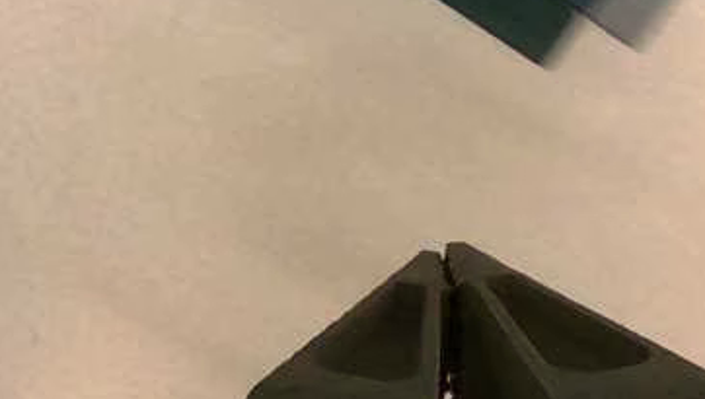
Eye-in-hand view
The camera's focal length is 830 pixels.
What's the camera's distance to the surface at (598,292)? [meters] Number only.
0.235

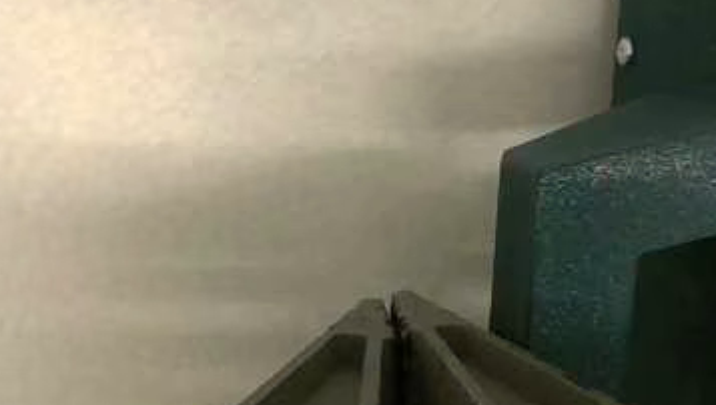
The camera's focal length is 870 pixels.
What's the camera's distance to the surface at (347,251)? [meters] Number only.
0.195

